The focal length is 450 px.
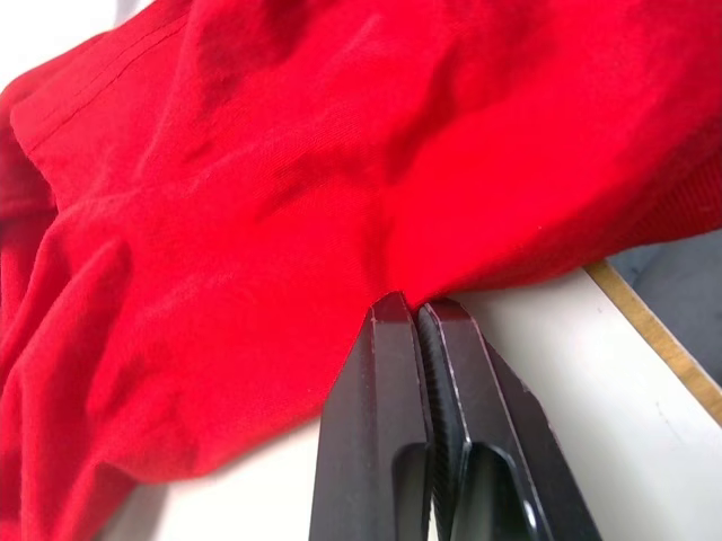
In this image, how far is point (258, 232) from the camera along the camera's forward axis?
4.33 inches

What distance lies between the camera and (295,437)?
0.106 meters

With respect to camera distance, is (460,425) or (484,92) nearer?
(460,425)

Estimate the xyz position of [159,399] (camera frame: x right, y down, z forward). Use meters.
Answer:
(-0.051, 0.033, 0.112)

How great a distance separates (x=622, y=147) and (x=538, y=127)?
18 mm

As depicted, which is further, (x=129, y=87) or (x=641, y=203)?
(x=129, y=87)

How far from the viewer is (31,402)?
11.3 cm

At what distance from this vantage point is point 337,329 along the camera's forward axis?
3.80 inches

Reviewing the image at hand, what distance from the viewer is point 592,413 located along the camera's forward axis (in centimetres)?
9.0

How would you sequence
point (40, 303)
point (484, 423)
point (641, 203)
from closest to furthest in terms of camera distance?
point (484, 423) < point (641, 203) < point (40, 303)

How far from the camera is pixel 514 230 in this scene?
85 mm

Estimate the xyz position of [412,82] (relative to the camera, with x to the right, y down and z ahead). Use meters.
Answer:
(0.012, -0.043, 0.101)

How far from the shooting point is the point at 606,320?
9.3cm

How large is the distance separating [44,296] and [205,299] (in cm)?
6.8

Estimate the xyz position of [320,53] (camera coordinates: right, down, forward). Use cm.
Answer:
(-1.1, -5.7, 11.7)

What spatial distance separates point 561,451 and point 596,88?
0.071 metres

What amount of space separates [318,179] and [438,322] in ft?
0.156

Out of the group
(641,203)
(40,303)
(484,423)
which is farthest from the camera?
(40,303)

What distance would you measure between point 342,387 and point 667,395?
65 millimetres

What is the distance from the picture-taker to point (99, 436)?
0.382ft

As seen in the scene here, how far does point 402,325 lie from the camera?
0.076 metres

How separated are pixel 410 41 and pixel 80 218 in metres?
0.108

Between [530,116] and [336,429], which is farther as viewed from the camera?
[530,116]
